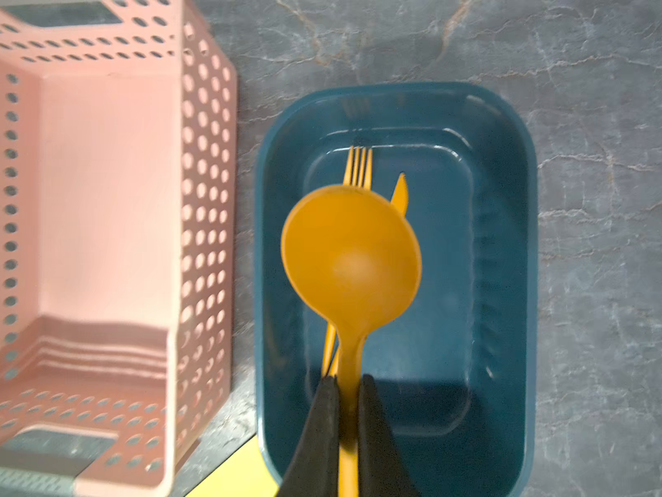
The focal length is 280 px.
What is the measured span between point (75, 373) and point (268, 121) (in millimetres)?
282

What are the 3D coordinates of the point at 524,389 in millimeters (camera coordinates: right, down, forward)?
(111, 75, 154)

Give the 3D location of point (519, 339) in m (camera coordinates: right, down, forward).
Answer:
(0.111, 0.050, 0.158)

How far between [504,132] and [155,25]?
0.781 ft

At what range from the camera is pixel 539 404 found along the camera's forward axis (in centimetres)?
21.4

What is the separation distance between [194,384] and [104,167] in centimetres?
20.2

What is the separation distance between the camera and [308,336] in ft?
0.771

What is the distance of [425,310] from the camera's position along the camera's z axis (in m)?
0.220

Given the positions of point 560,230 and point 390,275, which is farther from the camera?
point 560,230

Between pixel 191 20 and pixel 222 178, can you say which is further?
pixel 222 178

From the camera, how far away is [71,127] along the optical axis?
26.5 cm

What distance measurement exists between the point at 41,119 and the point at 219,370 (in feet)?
0.888

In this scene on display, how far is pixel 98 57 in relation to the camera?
0.760ft

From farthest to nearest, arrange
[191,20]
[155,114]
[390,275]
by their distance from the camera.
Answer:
[155,114] → [191,20] → [390,275]

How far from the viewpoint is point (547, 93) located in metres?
0.201

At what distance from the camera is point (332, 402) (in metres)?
0.082

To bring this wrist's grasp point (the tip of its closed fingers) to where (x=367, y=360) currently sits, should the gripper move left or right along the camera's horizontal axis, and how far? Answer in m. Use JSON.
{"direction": "right", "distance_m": 0.025}

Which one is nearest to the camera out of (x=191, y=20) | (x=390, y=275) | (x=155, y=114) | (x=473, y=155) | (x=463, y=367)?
(x=390, y=275)

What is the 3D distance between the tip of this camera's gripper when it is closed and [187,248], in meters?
0.131

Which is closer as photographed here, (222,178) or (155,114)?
(222,178)

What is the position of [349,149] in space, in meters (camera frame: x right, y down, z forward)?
(0.016, -0.074, 0.218)

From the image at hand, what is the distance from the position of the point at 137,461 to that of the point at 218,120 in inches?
8.71

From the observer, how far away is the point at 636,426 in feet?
0.667

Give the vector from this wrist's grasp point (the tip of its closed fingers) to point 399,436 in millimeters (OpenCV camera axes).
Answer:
(50, 93, 127)

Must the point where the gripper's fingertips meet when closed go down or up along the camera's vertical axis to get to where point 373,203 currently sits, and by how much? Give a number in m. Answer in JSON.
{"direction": "up", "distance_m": 0.059}

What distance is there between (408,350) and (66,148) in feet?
1.142

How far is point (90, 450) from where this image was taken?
0.929 ft
